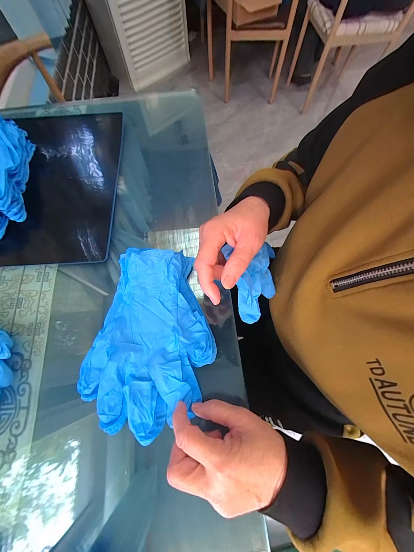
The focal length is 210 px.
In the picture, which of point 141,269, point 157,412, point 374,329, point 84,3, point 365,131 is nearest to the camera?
point 374,329

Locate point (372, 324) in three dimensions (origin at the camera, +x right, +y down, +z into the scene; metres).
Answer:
(0.147, 0.043, 0.185)

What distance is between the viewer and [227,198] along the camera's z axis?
4.050 feet

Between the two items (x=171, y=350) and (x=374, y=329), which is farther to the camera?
(x=171, y=350)

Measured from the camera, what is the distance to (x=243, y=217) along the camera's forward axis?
0.760 ft

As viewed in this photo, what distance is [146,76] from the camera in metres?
1.555

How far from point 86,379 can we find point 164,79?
7.553 feet

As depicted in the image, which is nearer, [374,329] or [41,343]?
[374,329]

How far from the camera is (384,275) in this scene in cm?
17.8

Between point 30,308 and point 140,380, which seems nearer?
point 140,380

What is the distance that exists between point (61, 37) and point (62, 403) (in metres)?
1.689

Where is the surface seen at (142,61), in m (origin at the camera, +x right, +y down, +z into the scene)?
(-0.454, -1.514, 1.477)

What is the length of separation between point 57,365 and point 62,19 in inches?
61.79

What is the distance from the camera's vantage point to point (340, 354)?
215mm

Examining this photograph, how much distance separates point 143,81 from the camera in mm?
1559

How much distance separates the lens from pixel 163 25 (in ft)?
4.633

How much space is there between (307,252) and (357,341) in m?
0.113

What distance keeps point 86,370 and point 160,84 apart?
2222 millimetres

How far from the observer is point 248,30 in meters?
1.149

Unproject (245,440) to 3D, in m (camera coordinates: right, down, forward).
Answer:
(0.038, 0.162, 0.206)

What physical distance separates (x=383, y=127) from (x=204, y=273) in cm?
21.1

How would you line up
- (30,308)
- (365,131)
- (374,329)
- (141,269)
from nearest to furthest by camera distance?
(374,329) < (365,131) < (141,269) < (30,308)

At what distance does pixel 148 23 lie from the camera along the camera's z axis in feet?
4.459
